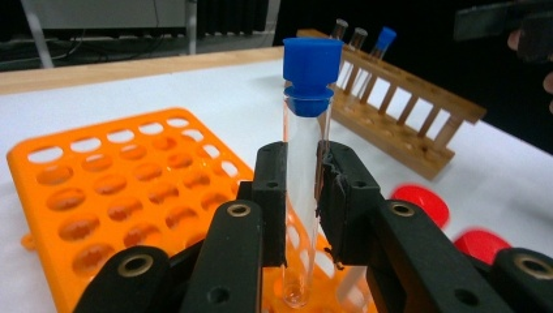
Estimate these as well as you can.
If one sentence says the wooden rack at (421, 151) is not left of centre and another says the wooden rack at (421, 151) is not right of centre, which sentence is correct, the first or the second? the first
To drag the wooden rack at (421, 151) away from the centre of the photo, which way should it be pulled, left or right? right
